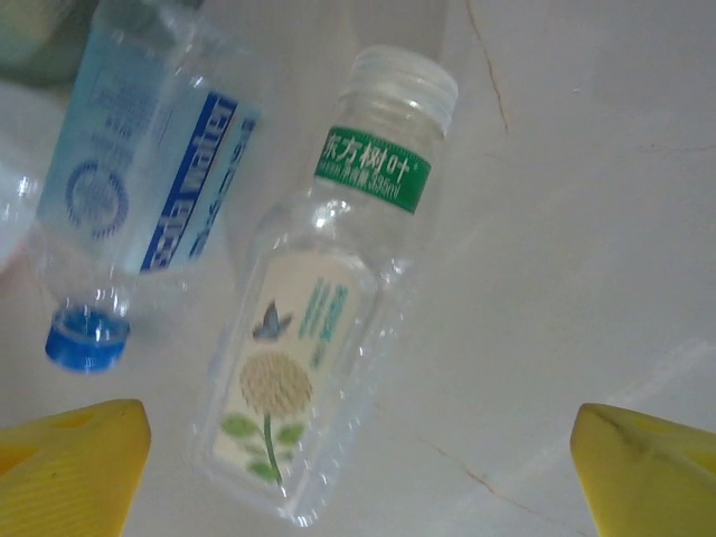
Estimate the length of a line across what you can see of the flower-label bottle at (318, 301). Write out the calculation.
Actual size: about 16.1 cm
Endpoints: (255, 503), (399, 48)
Apparent size = sqrt((399 - 255)^2 + (503 - 48)^2) = 477 px
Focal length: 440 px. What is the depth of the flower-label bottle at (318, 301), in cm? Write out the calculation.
Distance = focal length * actual size / apparent size = 440 * 16.1 / 477 = 14.9 cm
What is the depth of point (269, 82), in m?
0.196
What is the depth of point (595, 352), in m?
0.166
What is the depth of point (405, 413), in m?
0.192
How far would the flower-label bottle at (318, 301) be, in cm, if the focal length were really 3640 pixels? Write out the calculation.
Distance = focal length * actual size / apparent size = 3640 * 16.1 / 477 = 122.9 cm
